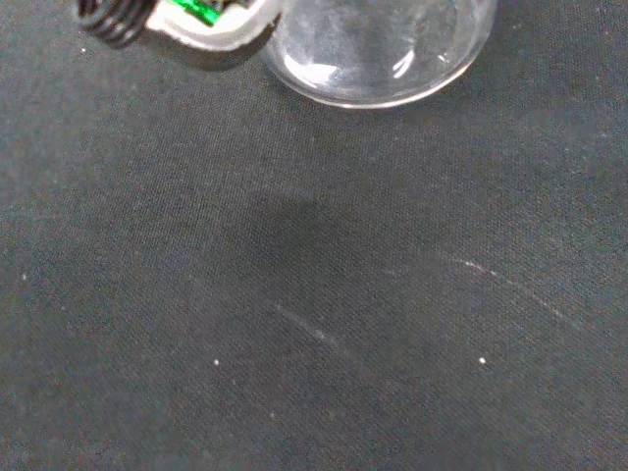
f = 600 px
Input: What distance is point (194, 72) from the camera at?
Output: About 6.4 inches
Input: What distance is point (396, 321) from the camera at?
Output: About 4.9 inches
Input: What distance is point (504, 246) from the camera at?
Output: About 5.1 inches
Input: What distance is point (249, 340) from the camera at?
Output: About 5.0 inches
